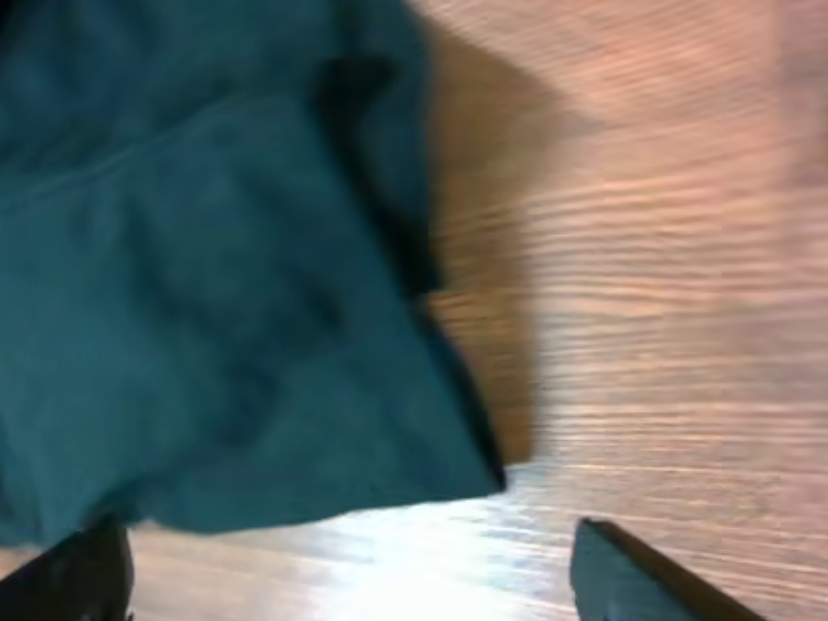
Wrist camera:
### Robot self-check: advance 5.7 centimeters in gripper direction; still short of the dark fabric at 123,259?
yes

### Sideways, where's the dark fabric at 123,259 compared to the fingertips?
Roughly 7.7 centimeters left.

